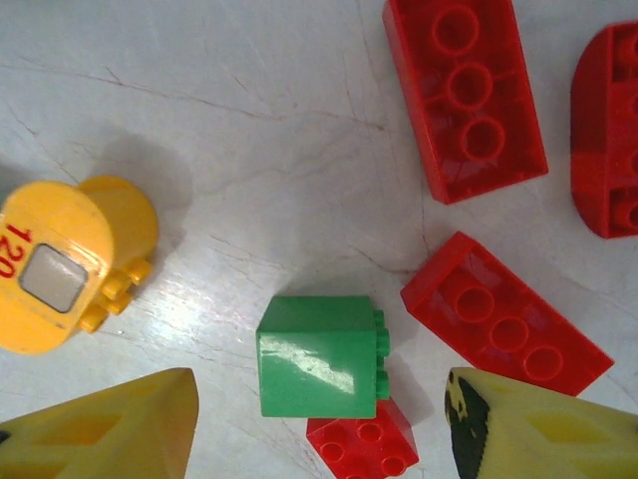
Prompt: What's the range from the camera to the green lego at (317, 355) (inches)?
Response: 4.9

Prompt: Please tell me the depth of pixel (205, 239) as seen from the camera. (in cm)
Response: 15.2

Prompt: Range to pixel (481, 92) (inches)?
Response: 4.5

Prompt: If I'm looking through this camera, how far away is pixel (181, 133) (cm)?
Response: 14.4

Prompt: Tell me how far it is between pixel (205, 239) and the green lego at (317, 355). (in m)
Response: 0.063

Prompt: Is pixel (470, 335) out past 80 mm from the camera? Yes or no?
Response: yes

